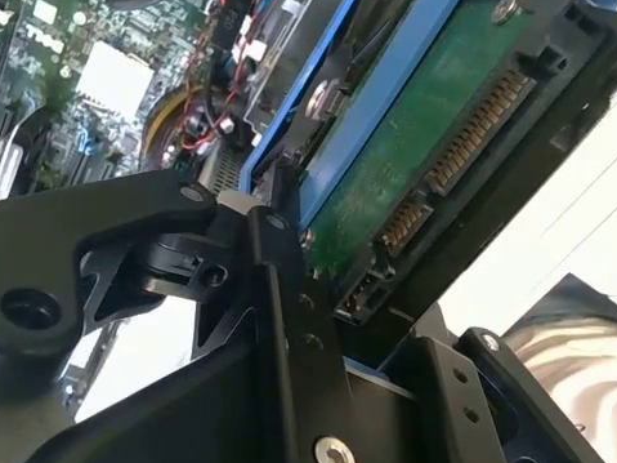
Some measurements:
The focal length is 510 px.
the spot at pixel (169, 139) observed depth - 338 mm
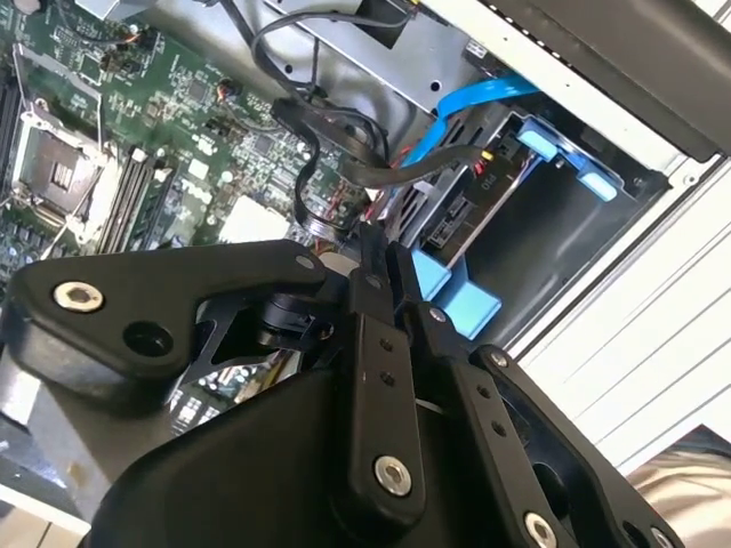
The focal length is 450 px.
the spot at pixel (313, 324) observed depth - 111 mm
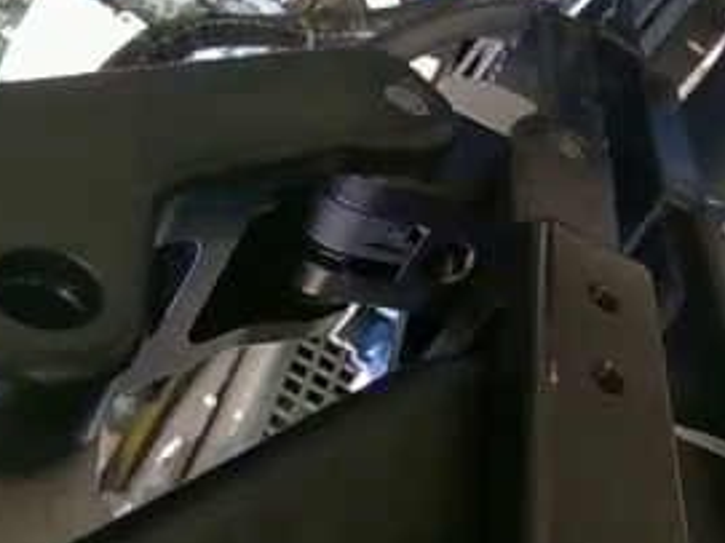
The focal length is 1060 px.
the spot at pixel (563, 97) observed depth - 133 mm
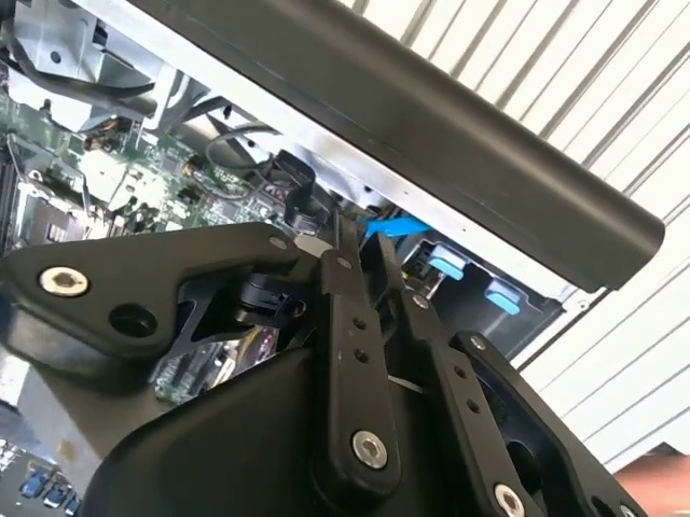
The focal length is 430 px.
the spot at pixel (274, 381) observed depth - 78 mm
